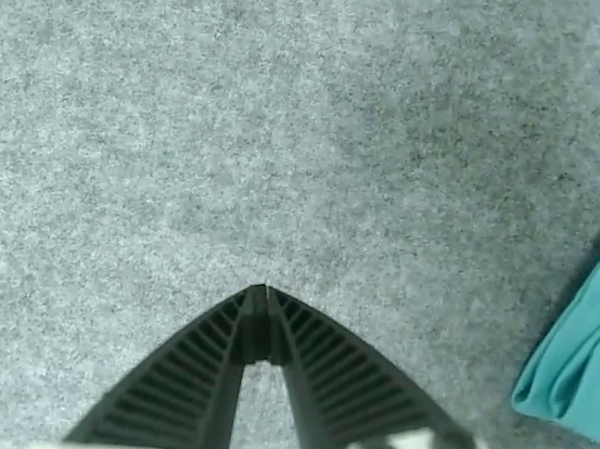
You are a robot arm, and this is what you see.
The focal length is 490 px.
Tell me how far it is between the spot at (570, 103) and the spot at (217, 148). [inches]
Just about 6.8 inches.
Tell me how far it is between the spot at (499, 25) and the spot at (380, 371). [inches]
Just about 8.0 inches.
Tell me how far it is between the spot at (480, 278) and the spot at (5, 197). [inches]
Just about 9.4 inches.
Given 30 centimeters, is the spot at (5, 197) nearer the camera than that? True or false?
true
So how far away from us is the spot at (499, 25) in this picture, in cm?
Depth: 23.4 centimeters.
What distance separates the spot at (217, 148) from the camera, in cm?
The camera is 24.0 centimeters from the spot at (217, 148).
